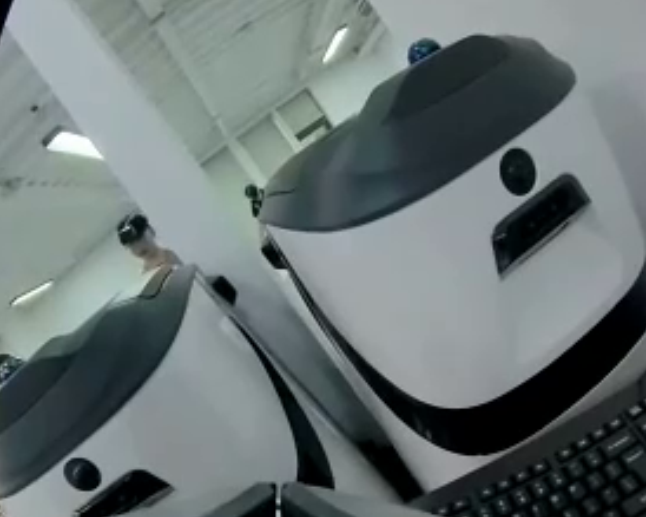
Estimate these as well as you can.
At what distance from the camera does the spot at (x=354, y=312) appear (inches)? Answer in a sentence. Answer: I'd estimate 19.5in.
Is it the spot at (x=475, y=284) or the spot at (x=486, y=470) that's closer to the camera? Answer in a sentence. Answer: It's the spot at (x=486, y=470).
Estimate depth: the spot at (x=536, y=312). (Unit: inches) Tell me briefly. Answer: 17.1in or so.
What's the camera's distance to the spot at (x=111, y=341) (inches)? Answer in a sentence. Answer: That's 16.0in.
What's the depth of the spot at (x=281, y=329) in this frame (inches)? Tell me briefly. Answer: Looks like 45.5in.
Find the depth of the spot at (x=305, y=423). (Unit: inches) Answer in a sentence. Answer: Its depth is about 22.9in.
